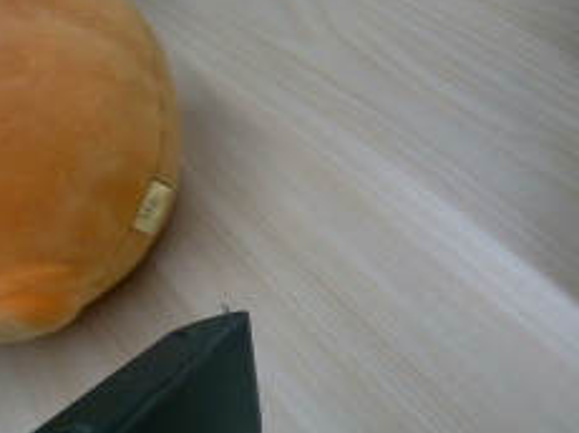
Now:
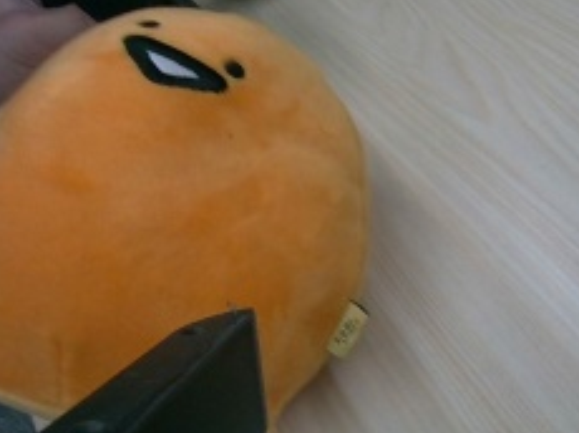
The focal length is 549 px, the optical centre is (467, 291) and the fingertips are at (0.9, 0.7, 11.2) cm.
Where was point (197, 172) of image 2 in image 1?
out of view
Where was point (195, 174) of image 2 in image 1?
out of view
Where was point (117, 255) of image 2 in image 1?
out of view
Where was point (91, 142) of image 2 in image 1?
out of view
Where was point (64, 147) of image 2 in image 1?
out of view
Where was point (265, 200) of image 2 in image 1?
[31, 66]
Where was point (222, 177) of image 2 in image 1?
out of view
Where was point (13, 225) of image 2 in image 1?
out of view
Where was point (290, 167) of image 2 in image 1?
[60, 40]
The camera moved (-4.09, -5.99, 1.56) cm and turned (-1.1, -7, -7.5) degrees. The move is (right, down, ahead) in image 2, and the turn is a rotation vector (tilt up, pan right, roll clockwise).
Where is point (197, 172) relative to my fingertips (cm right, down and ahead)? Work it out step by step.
In image 1: out of view, so can't triangulate
Estimated depth: about 14.6 cm
Right of the camera = (x - centre x) * depth / focal length = (197 - 467) * 14.6 / 549 = -7.2 cm
Down from the camera = (y - centre y) * depth / focal length = (172 - 291) * 14.6 / 549 = -3.2 cm
From the fingertips = (right, down, depth) - fingertips = (-7.2, -3.2, 14.6) - (0.9, 0.7, 11.2) = (-8.1, -3.9, 3.4) cm
Between the fingers? no
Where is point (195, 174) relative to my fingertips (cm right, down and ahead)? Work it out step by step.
In image 1: out of view, so can't triangulate
Estimated depth: about 14.6 cm
Right of the camera = (x - centre x) * depth / focal length = (195 - 467) * 14.6 / 549 = -7.2 cm
Down from the camera = (y - centre y) * depth / focal length = (174 - 291) * 14.6 / 549 = -3.1 cm
From the fingertips = (right, down, depth) - fingertips = (-7.2, -3.1, 14.6) - (0.9, 0.7, 11.2) = (-8.1, -3.8, 3.4) cm
Between the fingers? no
